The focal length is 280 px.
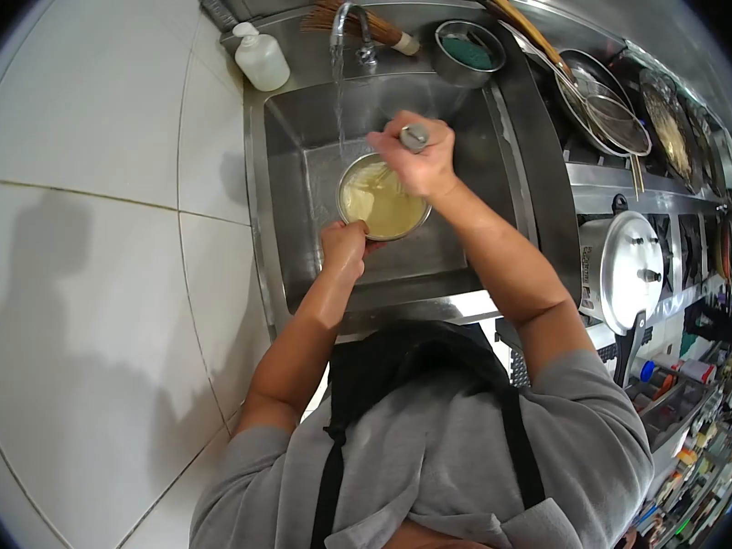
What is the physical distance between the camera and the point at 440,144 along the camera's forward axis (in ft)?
0.803

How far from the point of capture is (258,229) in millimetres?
543

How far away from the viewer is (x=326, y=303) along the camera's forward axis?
400 millimetres

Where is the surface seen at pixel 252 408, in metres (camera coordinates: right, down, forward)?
(-0.154, 0.179, 0.327)

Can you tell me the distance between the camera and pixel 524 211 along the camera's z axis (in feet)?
1.723

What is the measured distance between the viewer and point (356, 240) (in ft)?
1.360

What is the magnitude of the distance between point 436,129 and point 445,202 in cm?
8.6

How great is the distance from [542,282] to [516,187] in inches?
12.82

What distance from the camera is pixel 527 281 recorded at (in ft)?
0.953

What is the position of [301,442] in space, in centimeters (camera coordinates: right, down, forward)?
(-5.7, 15.0, 21.6)

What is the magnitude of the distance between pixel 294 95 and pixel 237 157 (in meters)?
0.521

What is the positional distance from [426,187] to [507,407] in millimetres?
228

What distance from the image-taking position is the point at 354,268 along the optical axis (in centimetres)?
41.7

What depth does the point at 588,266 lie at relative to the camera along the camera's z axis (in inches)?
17.32

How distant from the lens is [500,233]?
29.5 cm

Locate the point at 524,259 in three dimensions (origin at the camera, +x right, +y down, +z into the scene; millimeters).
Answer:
(185, -19, 291)

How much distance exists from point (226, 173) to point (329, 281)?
0.955 feet

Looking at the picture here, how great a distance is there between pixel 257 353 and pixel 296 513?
35.9cm
